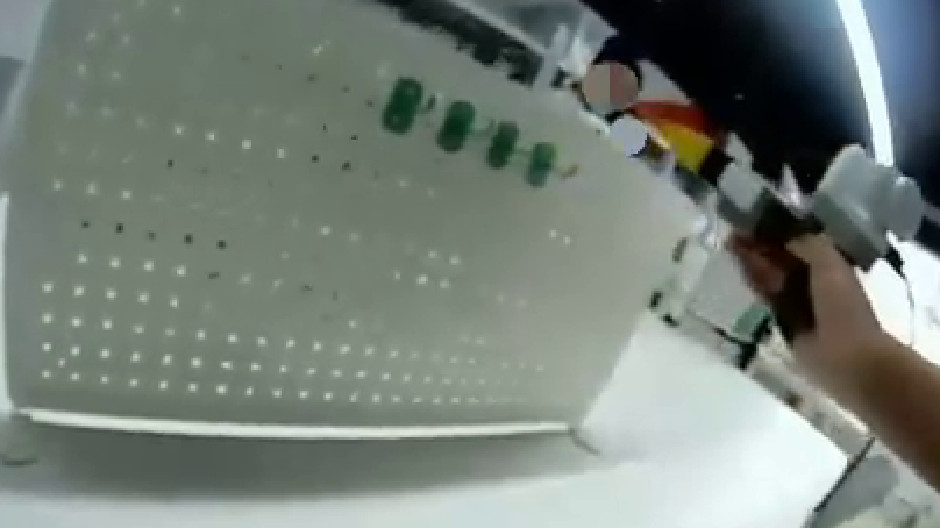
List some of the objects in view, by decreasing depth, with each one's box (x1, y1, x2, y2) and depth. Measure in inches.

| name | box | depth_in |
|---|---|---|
| green cylinder | [526, 142, 558, 188] | 16.9 |
| green cylinder | [486, 123, 519, 167] | 15.8 |
| green cylinder | [437, 102, 477, 154] | 14.7 |
| green cylinder | [382, 77, 426, 135] | 13.7 |

